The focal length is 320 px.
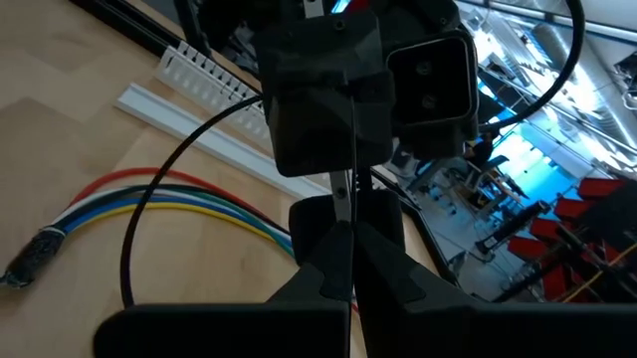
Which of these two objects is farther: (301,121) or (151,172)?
(151,172)

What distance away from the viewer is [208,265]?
0.890ft

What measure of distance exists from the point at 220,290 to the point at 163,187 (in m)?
0.108

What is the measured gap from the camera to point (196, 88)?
0.443 meters

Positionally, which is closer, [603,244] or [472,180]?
[603,244]

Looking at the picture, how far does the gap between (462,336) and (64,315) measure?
225 millimetres

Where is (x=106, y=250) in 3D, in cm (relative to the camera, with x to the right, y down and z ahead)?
(-15.0, 4.9, 22.3)

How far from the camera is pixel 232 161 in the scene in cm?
40.1

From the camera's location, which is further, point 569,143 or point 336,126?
point 569,143

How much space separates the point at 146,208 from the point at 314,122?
0.693 ft

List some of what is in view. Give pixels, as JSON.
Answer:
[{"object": "cables", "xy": [150, 205]}]

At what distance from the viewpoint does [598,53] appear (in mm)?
3765

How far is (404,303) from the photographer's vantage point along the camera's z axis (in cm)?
5.8

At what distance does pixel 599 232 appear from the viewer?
7.953 ft

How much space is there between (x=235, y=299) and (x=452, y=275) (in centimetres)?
42.6

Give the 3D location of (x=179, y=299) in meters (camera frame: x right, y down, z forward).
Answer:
(-0.103, 0.087, 0.233)

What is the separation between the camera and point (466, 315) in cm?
3.7

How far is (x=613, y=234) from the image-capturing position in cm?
229.1
